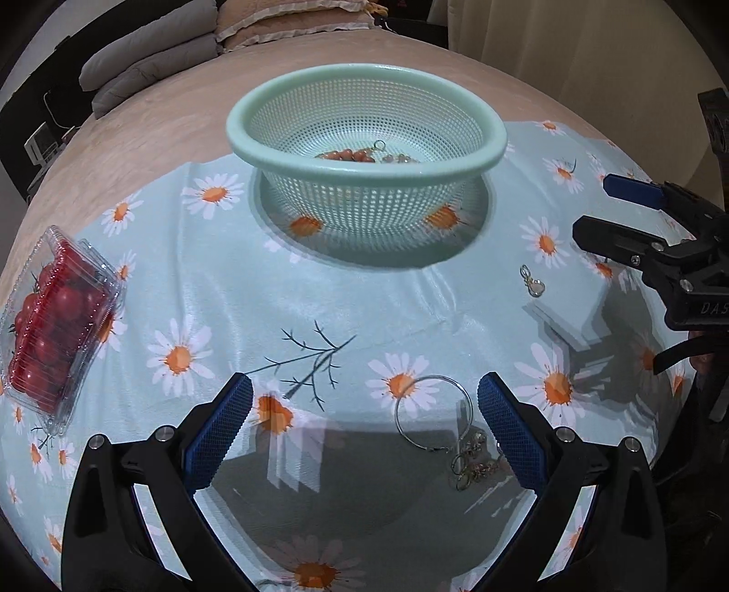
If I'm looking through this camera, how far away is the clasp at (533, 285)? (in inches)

About 7.3 inches

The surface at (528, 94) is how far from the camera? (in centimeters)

About 43.3 centimeters

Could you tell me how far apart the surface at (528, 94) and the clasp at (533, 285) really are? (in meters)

About 0.571 meters

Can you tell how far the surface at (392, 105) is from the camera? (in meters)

About 0.245 meters

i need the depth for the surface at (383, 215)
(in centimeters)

About 17.4 centimeters

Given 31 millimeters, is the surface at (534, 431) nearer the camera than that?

Nope

